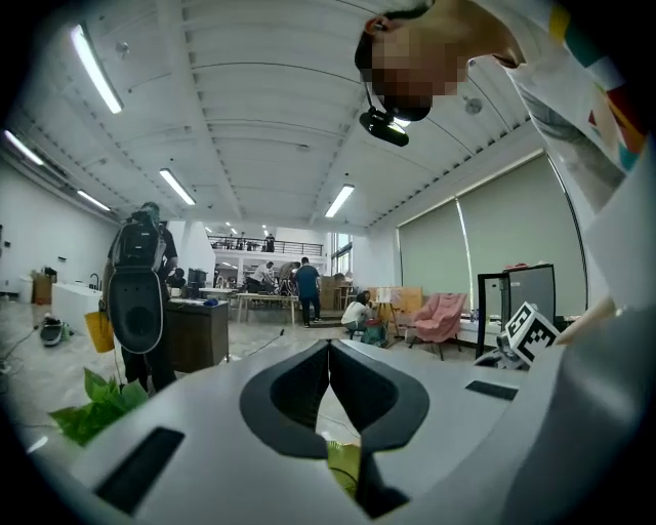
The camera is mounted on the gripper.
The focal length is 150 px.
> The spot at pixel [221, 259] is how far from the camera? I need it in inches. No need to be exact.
about 181in
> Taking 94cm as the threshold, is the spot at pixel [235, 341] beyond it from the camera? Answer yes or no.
yes
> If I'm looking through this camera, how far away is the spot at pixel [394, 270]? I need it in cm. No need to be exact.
about 371cm
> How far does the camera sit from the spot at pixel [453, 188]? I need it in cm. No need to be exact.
about 213cm
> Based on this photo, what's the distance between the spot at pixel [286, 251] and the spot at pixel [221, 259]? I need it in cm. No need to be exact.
about 223cm
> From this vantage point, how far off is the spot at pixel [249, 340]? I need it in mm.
about 2315mm
